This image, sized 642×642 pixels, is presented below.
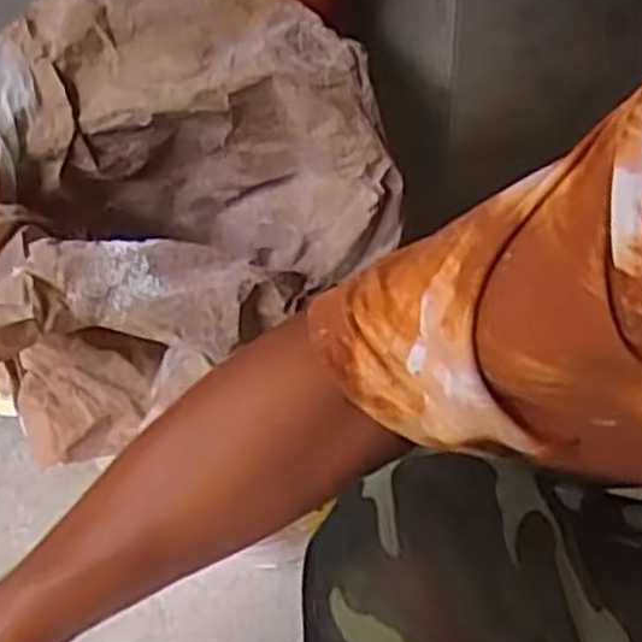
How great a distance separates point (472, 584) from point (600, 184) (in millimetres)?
148

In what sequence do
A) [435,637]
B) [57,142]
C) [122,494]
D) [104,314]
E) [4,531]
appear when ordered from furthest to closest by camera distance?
[4,531], [57,142], [104,314], [122,494], [435,637]

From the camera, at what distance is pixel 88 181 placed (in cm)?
75.5

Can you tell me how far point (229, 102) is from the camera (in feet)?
2.241

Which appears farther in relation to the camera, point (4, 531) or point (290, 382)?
point (4, 531)

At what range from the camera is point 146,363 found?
650mm

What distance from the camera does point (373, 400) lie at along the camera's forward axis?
16.57 inches

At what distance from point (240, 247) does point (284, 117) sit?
0.167 m

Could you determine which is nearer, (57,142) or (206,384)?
(206,384)

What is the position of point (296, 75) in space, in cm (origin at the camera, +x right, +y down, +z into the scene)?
(-1.8, -18.4, 68.7)

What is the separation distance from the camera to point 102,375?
65.0cm

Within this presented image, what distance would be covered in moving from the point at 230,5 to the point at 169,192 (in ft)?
0.544

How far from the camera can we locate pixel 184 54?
693 millimetres

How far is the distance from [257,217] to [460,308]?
1.479ft

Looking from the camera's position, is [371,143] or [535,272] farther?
[371,143]

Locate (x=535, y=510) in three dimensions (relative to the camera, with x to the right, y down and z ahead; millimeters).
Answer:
(81, 71, 361)

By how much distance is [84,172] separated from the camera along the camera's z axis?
0.731m

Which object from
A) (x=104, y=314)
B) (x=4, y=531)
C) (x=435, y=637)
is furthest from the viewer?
(x=4, y=531)

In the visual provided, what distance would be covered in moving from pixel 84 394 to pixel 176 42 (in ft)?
0.903

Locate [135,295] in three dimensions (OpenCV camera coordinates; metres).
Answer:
(-0.118, -0.016, 0.581)

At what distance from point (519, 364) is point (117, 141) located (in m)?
0.437

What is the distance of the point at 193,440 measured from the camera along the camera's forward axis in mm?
422

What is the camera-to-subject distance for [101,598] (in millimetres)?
423
